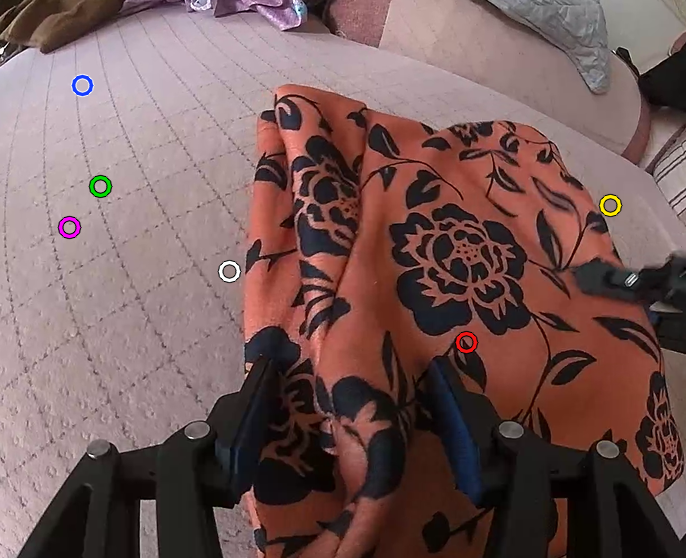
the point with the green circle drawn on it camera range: 7.0 inches.
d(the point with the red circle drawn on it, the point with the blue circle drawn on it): 15.6 inches.
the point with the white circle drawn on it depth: 6.8 inches.
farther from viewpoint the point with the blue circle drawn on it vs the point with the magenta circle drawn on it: The point with the blue circle drawn on it.
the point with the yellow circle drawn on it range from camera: 15.0 inches.
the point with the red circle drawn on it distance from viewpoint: 4.9 inches.
